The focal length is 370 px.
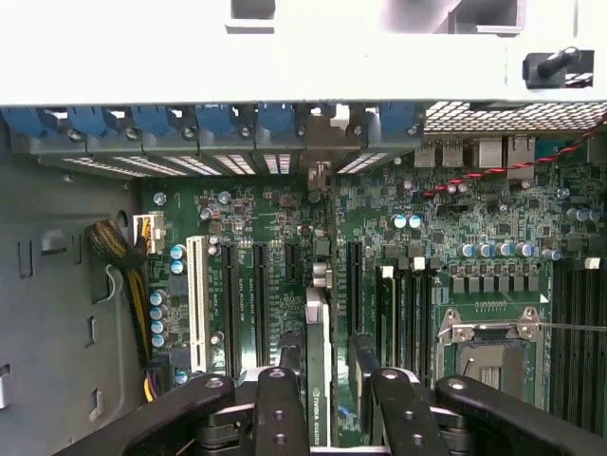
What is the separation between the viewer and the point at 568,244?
0.252 m

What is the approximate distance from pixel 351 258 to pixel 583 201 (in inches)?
6.61

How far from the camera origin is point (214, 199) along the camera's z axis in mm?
243

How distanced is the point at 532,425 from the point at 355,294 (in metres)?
0.163

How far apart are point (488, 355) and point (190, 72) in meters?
0.257

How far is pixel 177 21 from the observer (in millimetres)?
252

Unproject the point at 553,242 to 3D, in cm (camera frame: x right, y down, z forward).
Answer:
(17.3, 0.7, 25.4)

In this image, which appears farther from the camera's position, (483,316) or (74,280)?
(483,316)

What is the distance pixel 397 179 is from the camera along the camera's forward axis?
24.8 cm

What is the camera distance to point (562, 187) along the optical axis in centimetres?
25.2

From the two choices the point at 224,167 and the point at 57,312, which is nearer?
the point at 57,312

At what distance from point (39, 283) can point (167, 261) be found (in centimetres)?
9.5

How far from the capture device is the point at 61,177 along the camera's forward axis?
164 mm

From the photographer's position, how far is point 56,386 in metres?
0.159

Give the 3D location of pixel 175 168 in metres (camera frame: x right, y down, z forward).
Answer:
(-0.063, -0.032, 0.187)

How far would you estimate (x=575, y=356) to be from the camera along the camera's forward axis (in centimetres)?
25.9

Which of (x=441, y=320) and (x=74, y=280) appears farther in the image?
(x=441, y=320)

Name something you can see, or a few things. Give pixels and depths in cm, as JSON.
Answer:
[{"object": "gpu", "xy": [319, 351], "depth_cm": 17.8}, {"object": "CPU socket", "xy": [488, 346], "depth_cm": 25.4}, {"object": "motherboard", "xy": [285, 247], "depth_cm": 24.1}]
